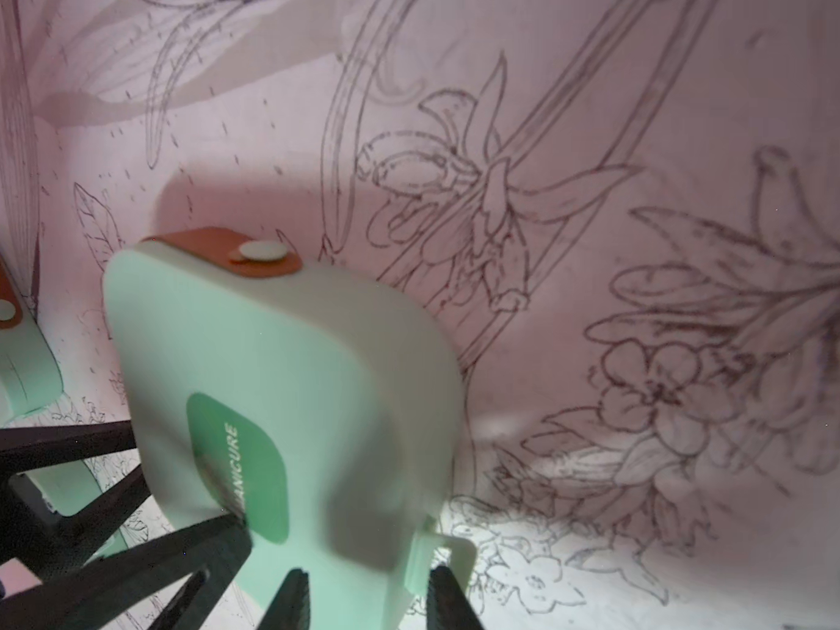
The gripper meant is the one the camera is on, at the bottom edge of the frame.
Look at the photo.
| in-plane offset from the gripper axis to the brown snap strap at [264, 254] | Left by 2.7 cm, then up by 6.4 cm. |
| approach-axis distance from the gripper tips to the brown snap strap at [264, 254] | 3.8 cm. |
